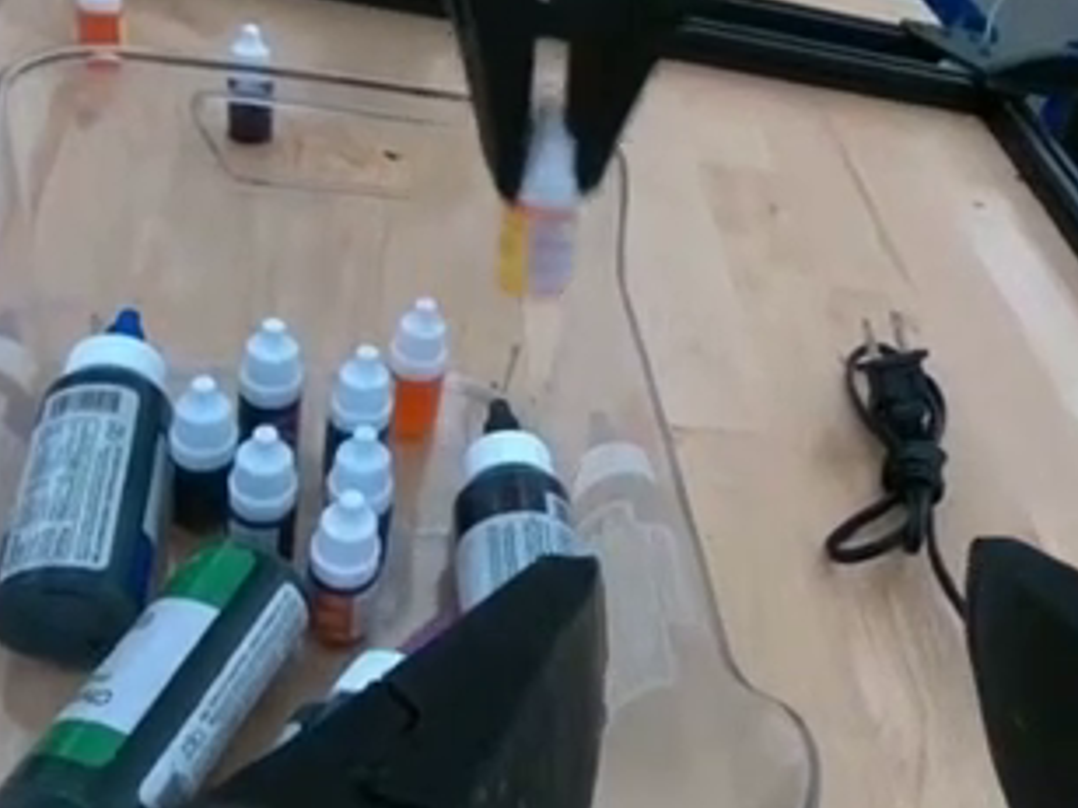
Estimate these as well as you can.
the dark food coloring bottle located at (82, 550), width
Report lengths in millimeters.
Roughly 35 millimeters.
The dark food coloring bottle located at (82, 550) or the white dropper cap located at (274, 351), which one's closer?
The dark food coloring bottle.
